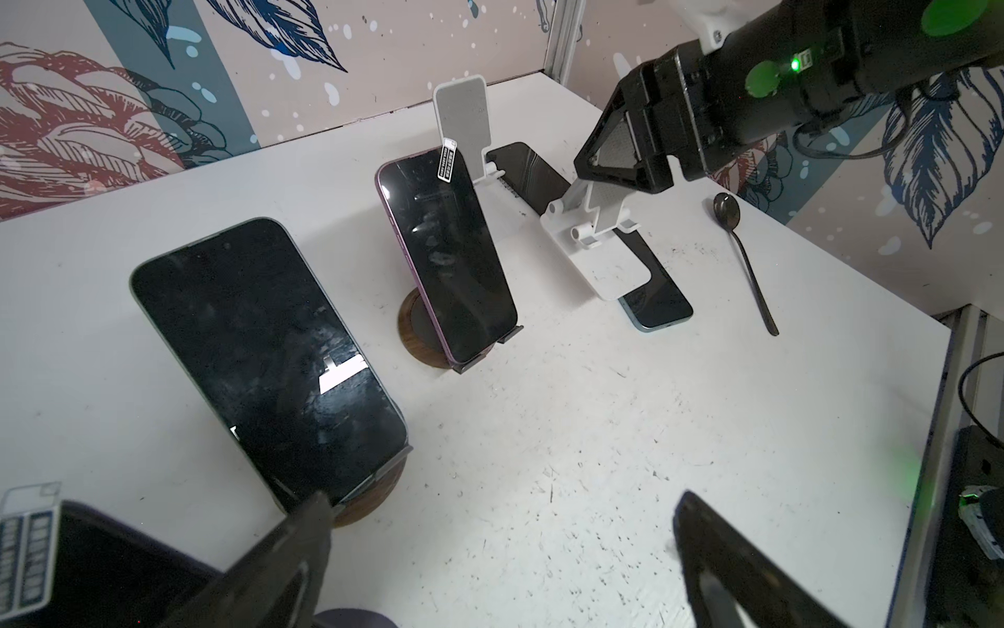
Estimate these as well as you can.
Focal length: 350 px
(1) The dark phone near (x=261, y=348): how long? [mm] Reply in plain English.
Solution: The maximum extent of the dark phone near (x=261, y=348) is roughly 182 millimeters.
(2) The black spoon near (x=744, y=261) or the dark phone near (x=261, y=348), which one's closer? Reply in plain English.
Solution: Between the dark phone near (x=261, y=348) and the black spoon near (x=744, y=261), the one that comes first in depth is the dark phone.
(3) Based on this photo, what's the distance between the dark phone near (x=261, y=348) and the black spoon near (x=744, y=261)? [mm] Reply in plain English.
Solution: The Euclidean distance from the dark phone near (x=261, y=348) to the black spoon near (x=744, y=261) measures 505 millimeters.
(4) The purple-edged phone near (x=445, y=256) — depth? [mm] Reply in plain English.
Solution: The range from the camera to the purple-edged phone near (x=445, y=256) is 261 millimeters.
